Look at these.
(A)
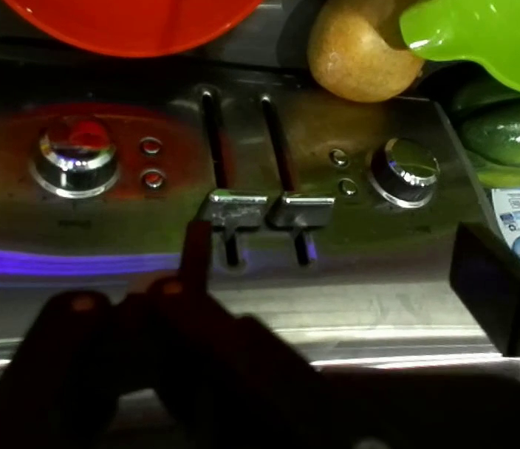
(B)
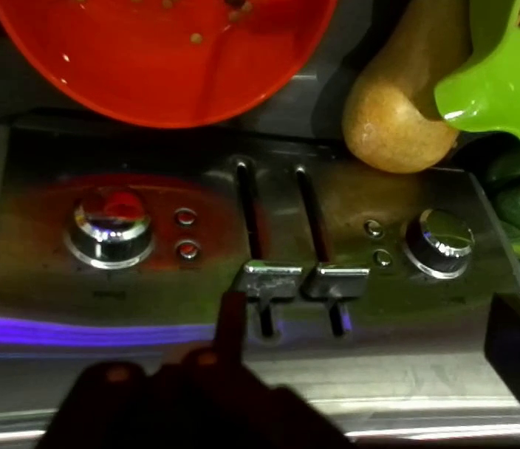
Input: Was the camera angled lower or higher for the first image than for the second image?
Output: Lower.
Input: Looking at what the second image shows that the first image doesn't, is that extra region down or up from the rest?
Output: Up.
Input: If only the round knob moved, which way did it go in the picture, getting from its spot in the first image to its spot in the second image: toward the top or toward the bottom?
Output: Toward the bottom.
